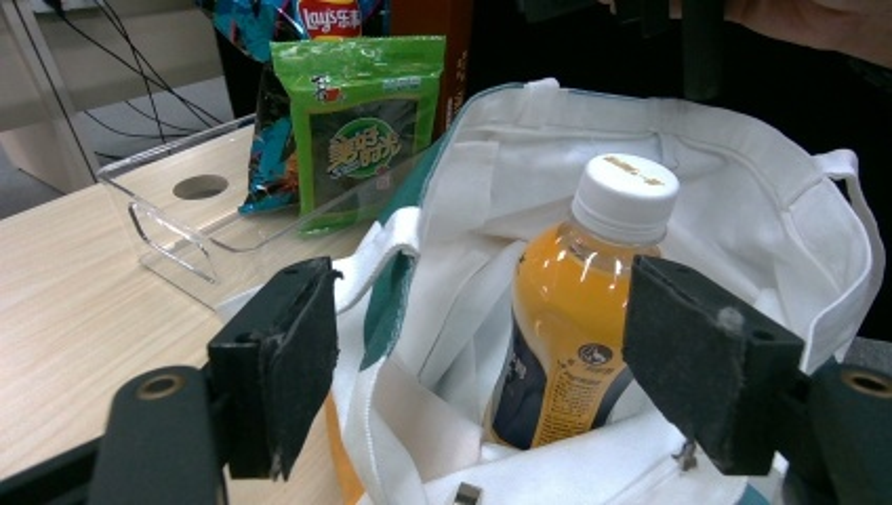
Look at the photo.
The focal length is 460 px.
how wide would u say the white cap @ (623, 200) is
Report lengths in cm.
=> 2.9 centimetres or so.
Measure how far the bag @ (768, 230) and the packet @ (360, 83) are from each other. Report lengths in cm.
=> About 26.9 centimetres, straight-line.
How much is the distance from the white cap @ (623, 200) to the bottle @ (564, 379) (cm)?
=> They're about 7.3 centimetres apart.
